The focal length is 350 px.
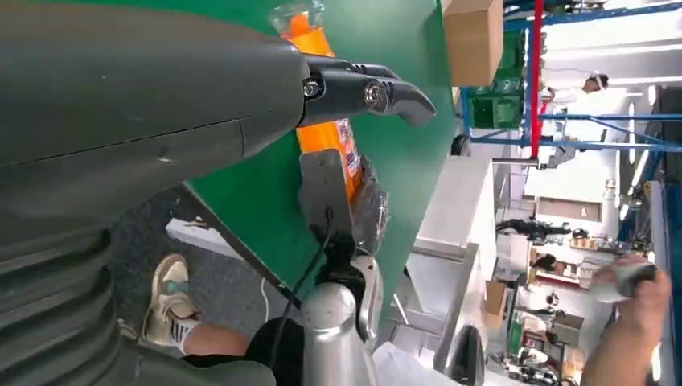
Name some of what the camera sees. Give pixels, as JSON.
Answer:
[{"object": "bottle", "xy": [326, 129]}]

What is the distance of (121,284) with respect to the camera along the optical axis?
1009mm

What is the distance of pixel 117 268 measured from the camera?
0.992 metres
